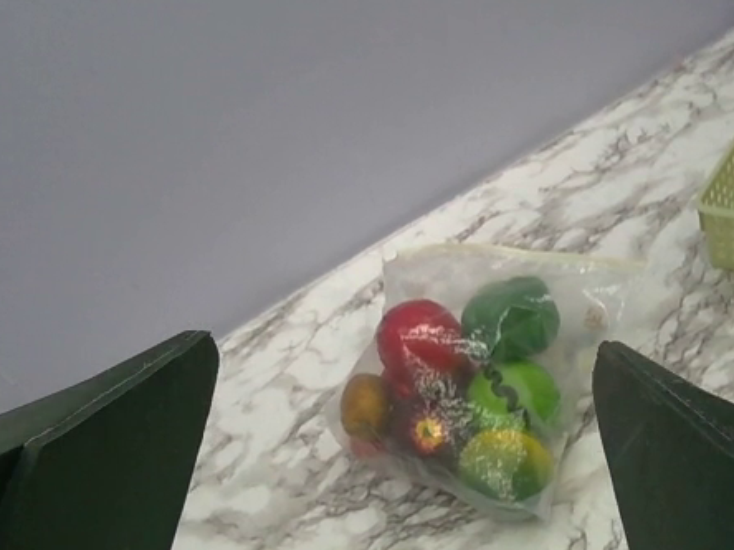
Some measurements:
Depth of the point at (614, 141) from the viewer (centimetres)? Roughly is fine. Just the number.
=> 85
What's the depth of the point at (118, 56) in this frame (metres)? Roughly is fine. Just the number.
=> 0.67
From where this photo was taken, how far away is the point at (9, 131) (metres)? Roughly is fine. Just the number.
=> 0.66
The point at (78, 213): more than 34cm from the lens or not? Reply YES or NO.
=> YES
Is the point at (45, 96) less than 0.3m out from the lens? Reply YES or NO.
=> NO
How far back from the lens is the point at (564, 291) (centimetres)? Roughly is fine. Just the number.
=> 60
